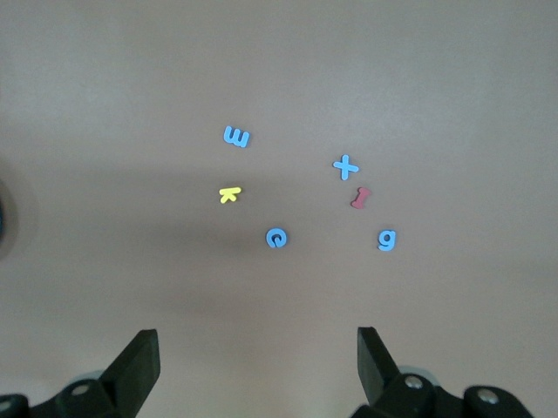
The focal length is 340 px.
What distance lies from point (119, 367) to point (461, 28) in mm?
548

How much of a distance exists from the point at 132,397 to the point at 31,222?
0.575 m

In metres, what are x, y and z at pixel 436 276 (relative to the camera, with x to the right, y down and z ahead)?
(0.245, 0.104, 0.530)

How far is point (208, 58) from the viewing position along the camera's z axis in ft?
1.610

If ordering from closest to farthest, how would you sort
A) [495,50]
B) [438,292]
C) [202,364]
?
[495,50] → [438,292] → [202,364]

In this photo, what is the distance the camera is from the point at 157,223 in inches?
21.58

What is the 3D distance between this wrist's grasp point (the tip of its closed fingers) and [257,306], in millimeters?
414

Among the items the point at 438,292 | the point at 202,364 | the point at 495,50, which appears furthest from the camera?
the point at 202,364

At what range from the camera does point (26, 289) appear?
0.592m

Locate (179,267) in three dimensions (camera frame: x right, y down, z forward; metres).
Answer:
(-0.169, 0.096, 0.561)

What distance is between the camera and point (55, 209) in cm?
55.7

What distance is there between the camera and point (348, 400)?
1.926ft

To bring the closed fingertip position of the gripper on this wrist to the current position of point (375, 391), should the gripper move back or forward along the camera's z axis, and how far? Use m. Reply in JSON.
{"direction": "back", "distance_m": 0.038}

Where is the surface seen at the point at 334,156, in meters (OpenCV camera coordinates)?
(0.080, -0.081, 0.505)

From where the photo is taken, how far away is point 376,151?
499mm

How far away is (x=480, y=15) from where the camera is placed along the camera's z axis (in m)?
0.452

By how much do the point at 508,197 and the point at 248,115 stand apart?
0.406m

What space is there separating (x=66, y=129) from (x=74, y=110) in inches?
1.33

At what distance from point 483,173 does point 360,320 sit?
11.66 inches

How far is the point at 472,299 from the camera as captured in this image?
53.3 centimetres

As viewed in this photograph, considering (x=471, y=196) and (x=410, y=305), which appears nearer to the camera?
(x=471, y=196)

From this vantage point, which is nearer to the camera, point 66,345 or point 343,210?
point 343,210

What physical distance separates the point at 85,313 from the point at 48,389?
0.188m

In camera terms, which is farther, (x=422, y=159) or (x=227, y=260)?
(x=227, y=260)

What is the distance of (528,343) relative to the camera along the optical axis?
1.772 feet

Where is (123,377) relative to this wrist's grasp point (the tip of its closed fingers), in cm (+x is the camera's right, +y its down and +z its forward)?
(-4.3, -0.2, -4.9)

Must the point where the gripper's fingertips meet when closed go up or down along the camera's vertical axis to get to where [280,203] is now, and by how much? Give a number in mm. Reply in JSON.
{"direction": "up", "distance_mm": 71}
